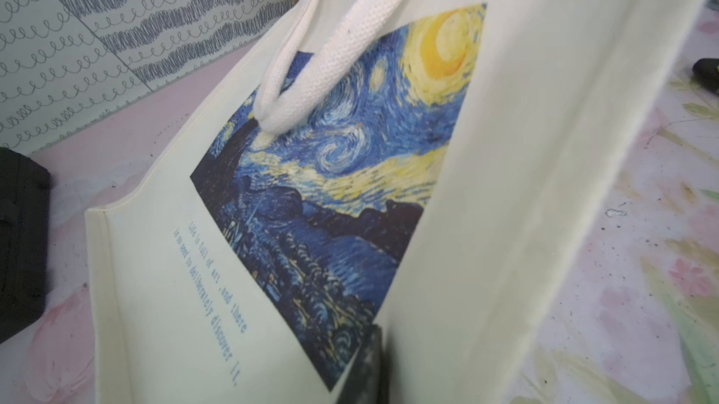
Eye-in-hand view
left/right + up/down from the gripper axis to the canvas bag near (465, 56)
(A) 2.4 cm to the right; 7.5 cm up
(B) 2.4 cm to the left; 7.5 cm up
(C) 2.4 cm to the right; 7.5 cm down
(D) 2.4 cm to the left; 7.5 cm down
A

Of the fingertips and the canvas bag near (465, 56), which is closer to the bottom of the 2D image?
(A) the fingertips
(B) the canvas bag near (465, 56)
A

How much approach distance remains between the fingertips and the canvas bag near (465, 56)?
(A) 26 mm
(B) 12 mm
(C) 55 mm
C

